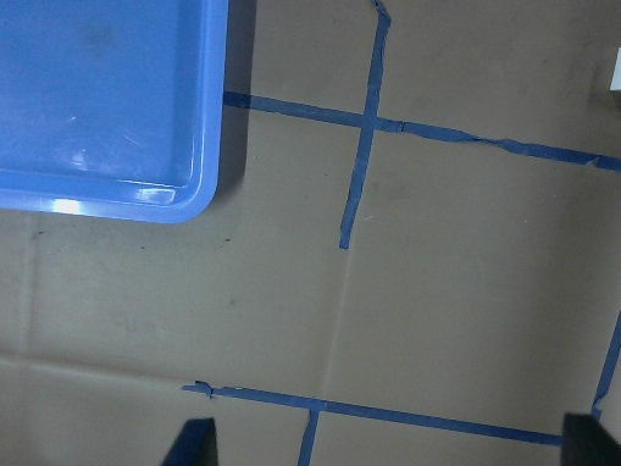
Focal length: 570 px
(1) Give the 3D distance separating the point at [129, 53] and the point at [419, 237]. Answer in centimetres. Number only.
Solution: 26.1
(2) What's the depth of the point at [419, 237] in this frame? Answer in centimetres. Number only.
Solution: 45.0
(3) What's the distance from my viewpoint to the point at [605, 149]? Answer in centimetres. Number only.
Solution: 42.8
(4) Give the depth of the point at [129, 53] relative to the camera. Answer in centimetres. Number only.
Solution: 43.0
(5) Tell me how far into the scene the point at [353, 371] sits, measured from the camera. Answer in centimetres. Number only.
Solution: 47.8
